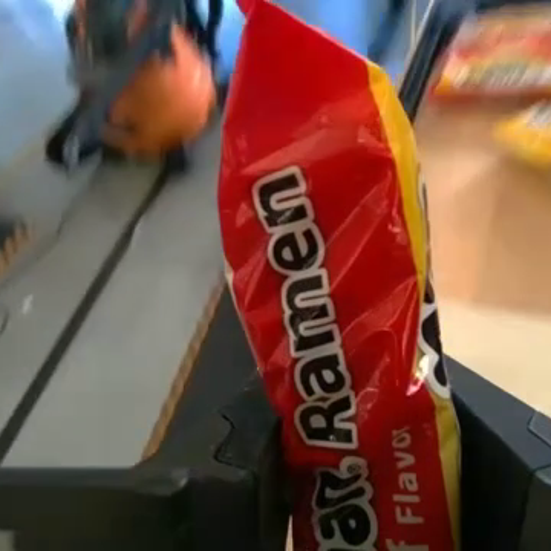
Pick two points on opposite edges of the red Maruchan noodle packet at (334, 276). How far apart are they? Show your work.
Real span ≈ 3.0 cm
Edges: (231, 291), (431, 263)
Span in the image = √((431 − 231)² + (291 − 263)²) = 202 px
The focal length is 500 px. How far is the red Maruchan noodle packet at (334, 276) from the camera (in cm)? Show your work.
Depth = focal length × real span / span in the image = 500 × 3.0 / 202 = 7.4 cm
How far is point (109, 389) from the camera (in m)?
1.427
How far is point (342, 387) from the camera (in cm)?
7.0
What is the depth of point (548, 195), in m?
0.416
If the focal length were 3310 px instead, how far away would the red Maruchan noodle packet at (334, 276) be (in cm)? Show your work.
Depth = focal length × real span / span in the image = 3310 × 3.0 / 202 = 49.2 cm
